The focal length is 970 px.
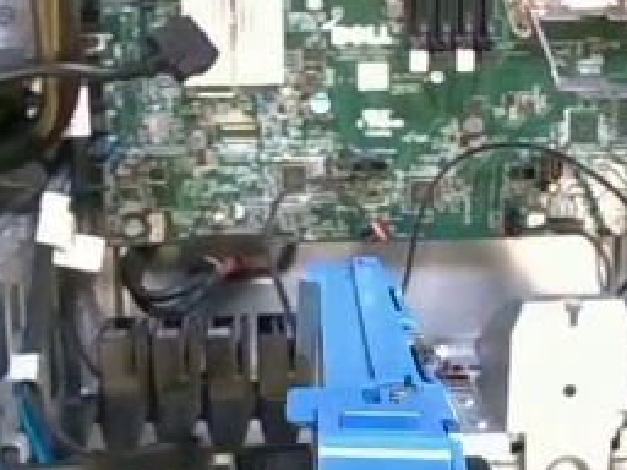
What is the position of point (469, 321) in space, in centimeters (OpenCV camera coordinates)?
(7.6, 4.2, 47.4)

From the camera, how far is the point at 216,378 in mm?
379

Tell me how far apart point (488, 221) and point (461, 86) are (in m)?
0.07

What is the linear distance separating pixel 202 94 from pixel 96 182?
0.06 meters

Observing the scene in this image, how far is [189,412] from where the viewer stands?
379 millimetres

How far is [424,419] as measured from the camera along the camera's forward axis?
133mm

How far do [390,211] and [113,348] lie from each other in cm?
14.6

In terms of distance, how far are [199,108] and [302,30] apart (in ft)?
0.19

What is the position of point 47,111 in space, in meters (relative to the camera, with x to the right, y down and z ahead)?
(-0.099, -0.046, 0.356)

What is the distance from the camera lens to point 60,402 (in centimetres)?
37.9

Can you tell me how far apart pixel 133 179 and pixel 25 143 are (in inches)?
3.25

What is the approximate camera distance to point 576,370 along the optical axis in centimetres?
38.1

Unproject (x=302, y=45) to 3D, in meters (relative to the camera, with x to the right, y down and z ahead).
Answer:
(-0.005, -0.085, 0.431)

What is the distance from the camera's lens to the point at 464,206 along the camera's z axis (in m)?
0.45

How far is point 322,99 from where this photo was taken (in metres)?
0.43

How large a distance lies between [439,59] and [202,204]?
125 mm

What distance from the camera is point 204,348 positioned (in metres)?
0.38

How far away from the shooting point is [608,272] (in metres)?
0.48
